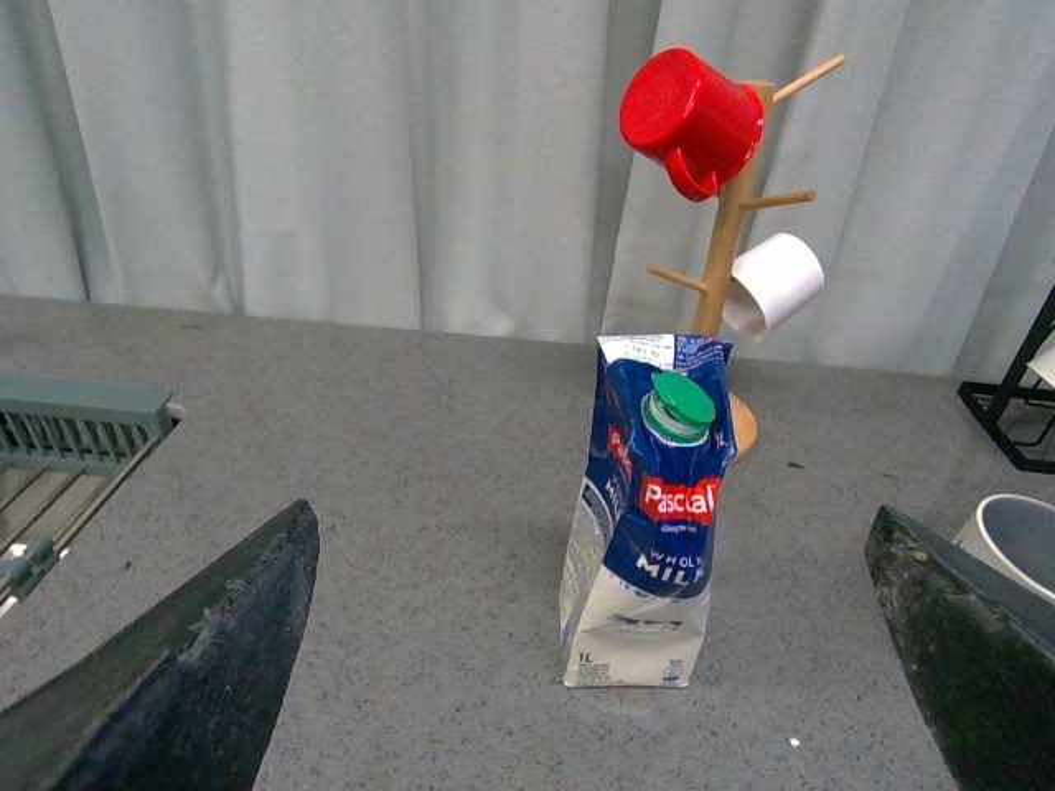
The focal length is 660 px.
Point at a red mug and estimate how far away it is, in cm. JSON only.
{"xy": [686, 116], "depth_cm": 39.7}
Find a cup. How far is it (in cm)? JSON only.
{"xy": [778, 276], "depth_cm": 52.2}
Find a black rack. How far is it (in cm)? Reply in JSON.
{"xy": [986, 402], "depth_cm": 66.5}
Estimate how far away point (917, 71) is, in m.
0.561
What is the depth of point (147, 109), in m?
0.619
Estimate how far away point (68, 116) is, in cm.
64.5
